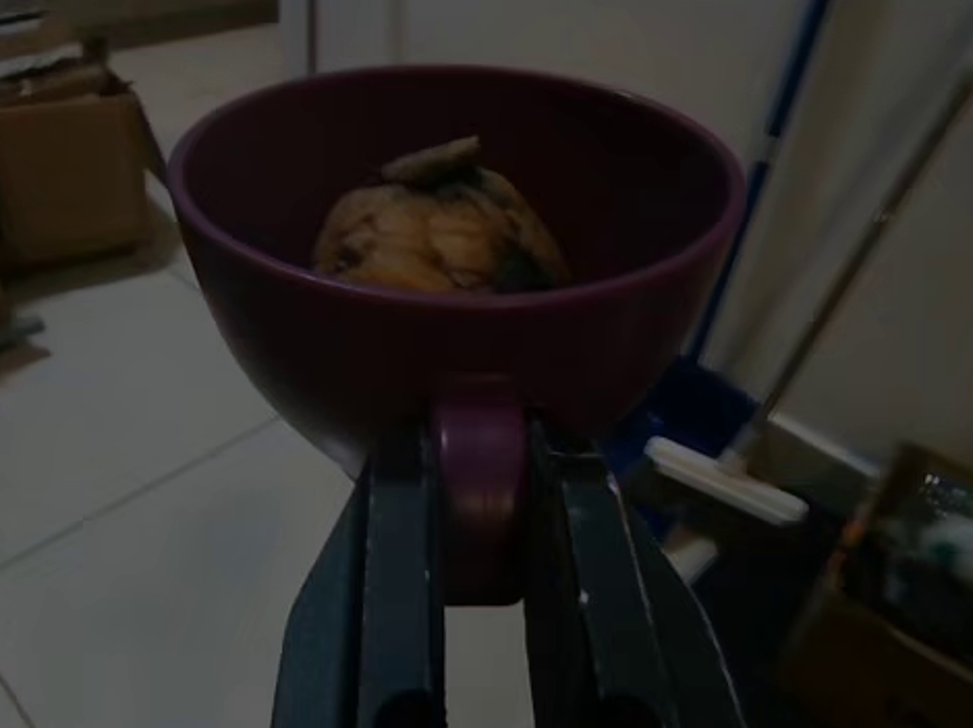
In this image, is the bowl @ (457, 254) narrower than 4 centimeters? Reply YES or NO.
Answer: NO
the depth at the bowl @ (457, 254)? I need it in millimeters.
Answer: About 137 millimeters from the camera.
